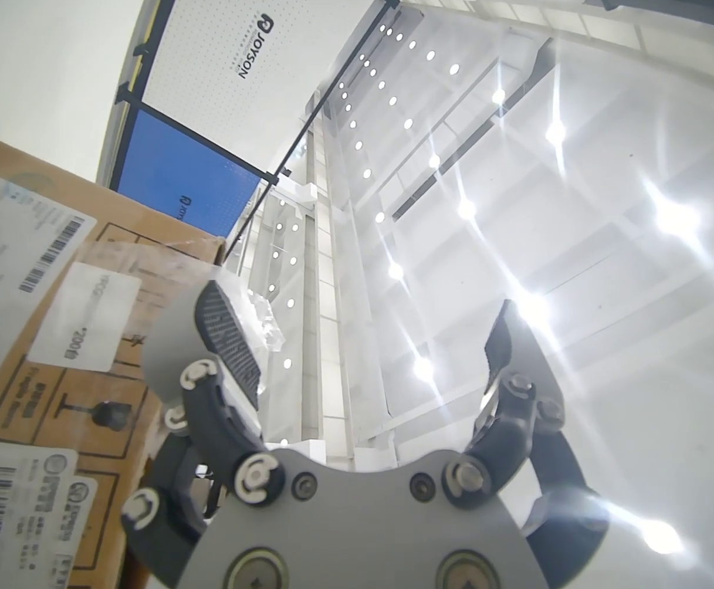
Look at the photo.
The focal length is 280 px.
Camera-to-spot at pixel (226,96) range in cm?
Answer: 185 centimeters
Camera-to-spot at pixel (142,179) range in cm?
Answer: 221 centimeters
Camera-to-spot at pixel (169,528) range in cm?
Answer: 6 centimeters
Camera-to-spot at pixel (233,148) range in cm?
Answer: 210 centimeters
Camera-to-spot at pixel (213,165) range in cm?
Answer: 218 centimeters
